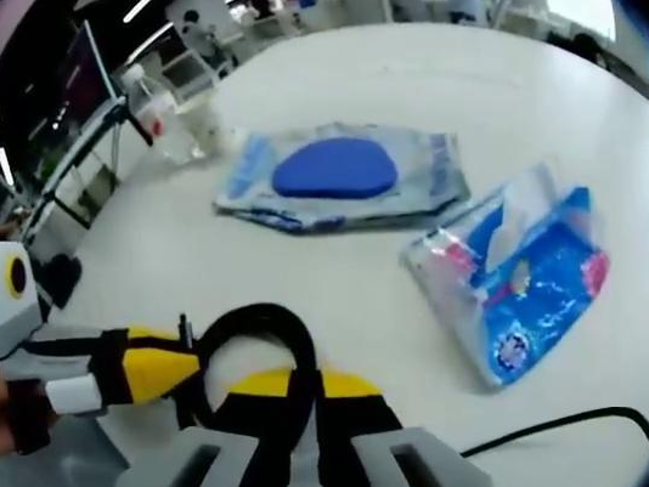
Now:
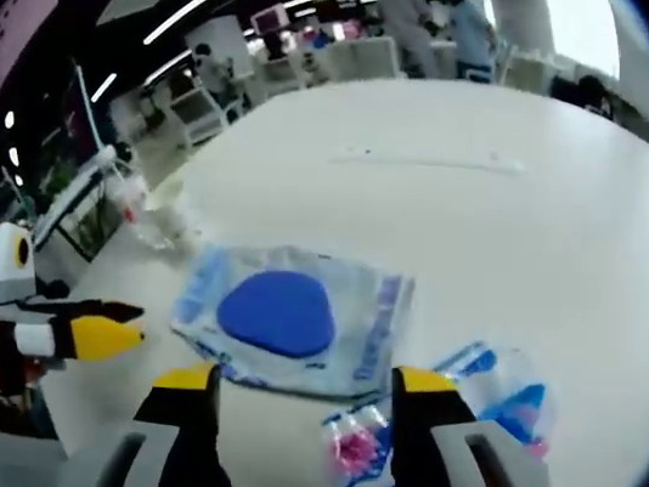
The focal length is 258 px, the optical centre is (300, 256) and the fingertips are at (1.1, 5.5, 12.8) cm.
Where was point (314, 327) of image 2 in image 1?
[377, 170]
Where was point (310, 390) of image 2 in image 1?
[390, 212]
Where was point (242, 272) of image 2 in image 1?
[290, 148]
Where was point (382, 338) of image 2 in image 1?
[446, 164]
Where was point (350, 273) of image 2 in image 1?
[400, 134]
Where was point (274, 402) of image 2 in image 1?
[351, 239]
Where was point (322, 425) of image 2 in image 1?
[412, 246]
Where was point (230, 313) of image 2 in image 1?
[286, 176]
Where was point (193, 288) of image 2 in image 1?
[240, 168]
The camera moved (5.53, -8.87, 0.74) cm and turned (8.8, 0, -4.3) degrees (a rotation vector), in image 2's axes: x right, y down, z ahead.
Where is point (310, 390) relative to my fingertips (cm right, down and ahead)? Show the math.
In image 1: (390, 212)
Lens distortion: too large to triangulate
Depth ~ 15.9 cm
Right of the camera ~ 0.6 cm
Down from the camera ~ 9.2 cm
Offset = (right, down, depth) - fingertips = (0.6, 9.2, 15.9) - (1.1, 5.5, 12.8) = (-0.5, 3.7, 3.1) cm
Between the fingers? no
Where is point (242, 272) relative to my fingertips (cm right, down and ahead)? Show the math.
In image 1: (290, 148)
Lens distortion: too large to triangulate
Depth ~ 25.6 cm
Right of the camera ~ -5.9 cm
Down from the camera ~ 1.7 cm
Offset = (right, down, depth) - fingertips = (-5.9, 1.7, 25.6) - (1.1, 5.5, 12.8) = (-7.0, -3.8, 12.8) cm
Between the fingers? no
